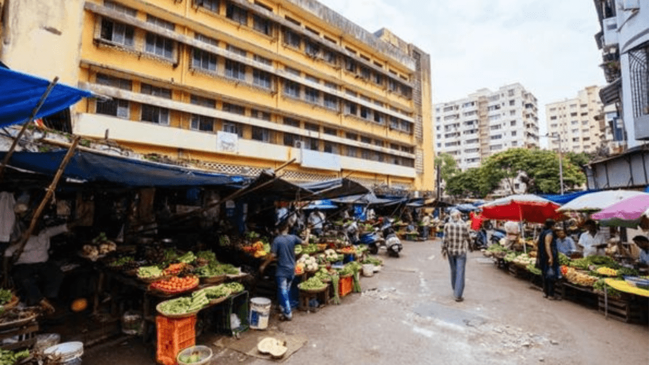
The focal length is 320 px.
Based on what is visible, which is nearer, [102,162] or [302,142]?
[102,162]

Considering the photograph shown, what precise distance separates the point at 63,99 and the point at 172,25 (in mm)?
19933

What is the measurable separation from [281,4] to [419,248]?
22034 mm

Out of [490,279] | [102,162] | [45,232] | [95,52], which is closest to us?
[102,162]

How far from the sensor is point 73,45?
54.0 feet

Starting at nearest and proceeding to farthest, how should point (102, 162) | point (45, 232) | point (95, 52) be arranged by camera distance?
point (102, 162) < point (45, 232) < point (95, 52)

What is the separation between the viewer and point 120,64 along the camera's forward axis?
18156 millimetres

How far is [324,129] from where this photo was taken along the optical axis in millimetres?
30047

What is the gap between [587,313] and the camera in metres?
7.57

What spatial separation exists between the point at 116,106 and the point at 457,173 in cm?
5541

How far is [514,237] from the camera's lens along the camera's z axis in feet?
48.6

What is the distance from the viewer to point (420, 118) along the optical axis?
4050 centimetres

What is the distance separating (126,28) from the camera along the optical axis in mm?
18500

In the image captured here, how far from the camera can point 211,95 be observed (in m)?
21.6

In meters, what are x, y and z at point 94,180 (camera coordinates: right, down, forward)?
(-5.40, -0.05, 7.61)

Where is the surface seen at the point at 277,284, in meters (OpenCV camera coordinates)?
(-1.02, 2.23, 7.07)

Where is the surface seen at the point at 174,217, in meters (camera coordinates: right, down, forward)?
(-4.43, 1.04, 9.58)

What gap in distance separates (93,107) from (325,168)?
1700 centimetres

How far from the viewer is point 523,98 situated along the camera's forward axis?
75562mm

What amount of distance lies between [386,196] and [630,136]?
1248cm

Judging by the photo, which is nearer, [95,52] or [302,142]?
[95,52]

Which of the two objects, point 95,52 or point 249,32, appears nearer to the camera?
point 95,52

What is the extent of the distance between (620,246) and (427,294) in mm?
7872
